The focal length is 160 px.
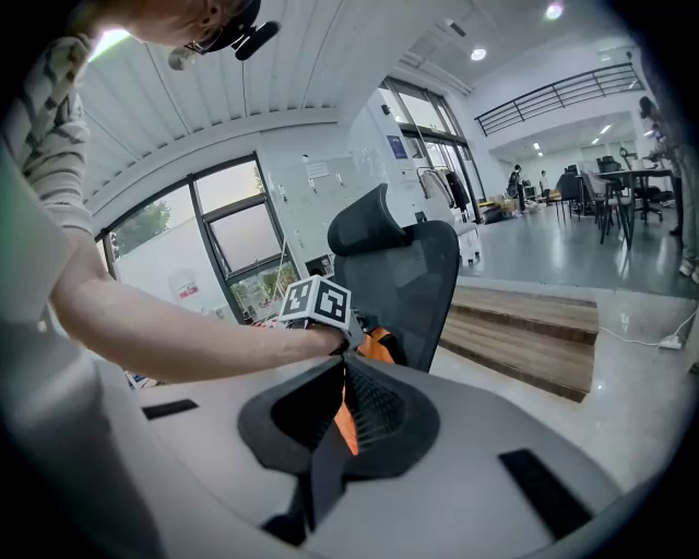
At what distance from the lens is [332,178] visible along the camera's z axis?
1497 millimetres

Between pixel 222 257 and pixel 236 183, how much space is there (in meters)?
0.98

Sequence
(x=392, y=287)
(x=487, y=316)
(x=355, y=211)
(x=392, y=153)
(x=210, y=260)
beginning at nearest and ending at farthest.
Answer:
(x=392, y=287)
(x=355, y=211)
(x=487, y=316)
(x=210, y=260)
(x=392, y=153)

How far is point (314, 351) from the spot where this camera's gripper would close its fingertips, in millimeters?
110

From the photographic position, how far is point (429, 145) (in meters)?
3.03

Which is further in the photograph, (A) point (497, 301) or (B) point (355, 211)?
(A) point (497, 301)

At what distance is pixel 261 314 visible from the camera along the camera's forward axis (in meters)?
2.06

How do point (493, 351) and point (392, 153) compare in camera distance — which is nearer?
point (493, 351)

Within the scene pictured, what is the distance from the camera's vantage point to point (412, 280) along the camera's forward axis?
14.53 inches

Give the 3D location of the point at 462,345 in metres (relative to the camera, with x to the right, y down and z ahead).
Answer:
(0.828, 0.495, 1.009)

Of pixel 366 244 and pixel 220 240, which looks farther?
pixel 220 240

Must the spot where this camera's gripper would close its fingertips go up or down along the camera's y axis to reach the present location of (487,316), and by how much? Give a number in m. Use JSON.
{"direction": "down", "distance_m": 0.245}

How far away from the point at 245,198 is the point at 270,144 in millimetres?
752

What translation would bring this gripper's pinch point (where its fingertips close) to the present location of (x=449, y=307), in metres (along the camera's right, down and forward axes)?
(0.204, 0.005, 0.183)

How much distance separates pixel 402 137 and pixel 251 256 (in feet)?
10.31

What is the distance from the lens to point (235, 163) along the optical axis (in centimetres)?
170.1

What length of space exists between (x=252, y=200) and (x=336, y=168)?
3.792ft

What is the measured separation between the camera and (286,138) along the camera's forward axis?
168.5 cm

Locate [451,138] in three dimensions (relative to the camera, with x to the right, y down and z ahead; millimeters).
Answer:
(2718, -3659, 3147)

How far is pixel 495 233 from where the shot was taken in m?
2.62

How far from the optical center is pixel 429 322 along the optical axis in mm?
318

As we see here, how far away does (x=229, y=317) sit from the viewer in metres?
1.82

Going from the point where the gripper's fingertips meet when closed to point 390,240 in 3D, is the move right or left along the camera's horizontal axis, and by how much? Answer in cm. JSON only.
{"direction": "right", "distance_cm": 11.0}

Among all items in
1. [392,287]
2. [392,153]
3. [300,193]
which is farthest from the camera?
[392,153]

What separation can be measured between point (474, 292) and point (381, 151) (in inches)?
93.33

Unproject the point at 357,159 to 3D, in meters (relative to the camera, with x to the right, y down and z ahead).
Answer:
(0.109, -1.325, 1.638)

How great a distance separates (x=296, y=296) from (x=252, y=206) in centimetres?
222.7
